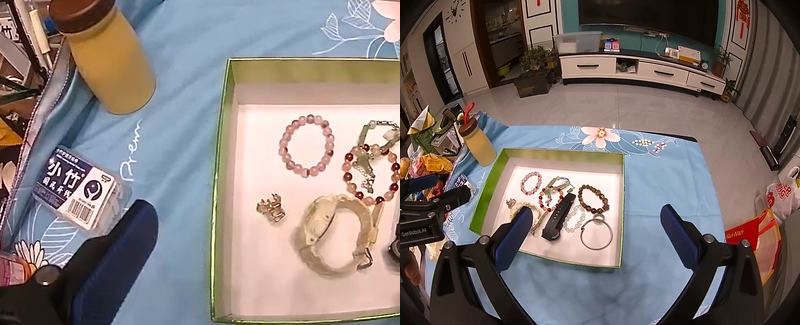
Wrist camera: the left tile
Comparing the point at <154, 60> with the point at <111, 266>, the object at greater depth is the point at <154, 60>.
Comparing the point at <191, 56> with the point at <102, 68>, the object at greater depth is the point at <191, 56>.
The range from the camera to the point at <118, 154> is 35.1 centimetres.
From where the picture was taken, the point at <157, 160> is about 33.9 centimetres away.
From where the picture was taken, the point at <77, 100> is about 34.8 centimetres away.
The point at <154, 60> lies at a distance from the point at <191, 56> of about 4.5 centimetres.
